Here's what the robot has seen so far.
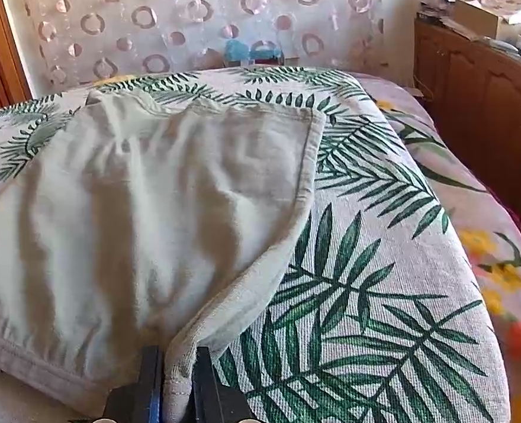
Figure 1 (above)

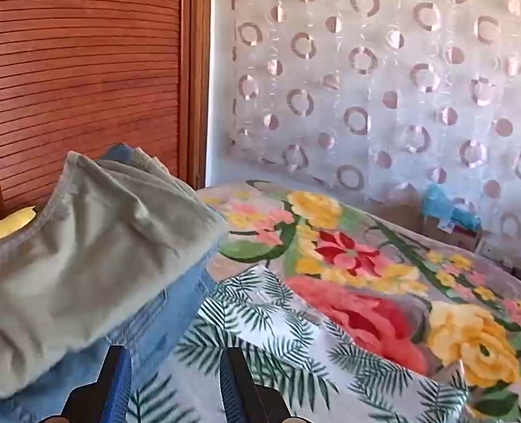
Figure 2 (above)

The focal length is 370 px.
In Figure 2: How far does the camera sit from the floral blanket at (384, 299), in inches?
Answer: 34 in
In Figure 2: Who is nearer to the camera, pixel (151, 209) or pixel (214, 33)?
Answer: pixel (151, 209)
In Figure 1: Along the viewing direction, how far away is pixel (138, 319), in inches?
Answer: 5 in
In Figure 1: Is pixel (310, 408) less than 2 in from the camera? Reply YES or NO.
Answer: NO
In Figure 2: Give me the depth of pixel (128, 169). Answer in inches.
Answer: 13 in
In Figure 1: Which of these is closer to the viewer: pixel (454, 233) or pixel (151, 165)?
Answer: pixel (454, 233)
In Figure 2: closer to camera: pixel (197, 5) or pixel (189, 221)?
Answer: pixel (189, 221)
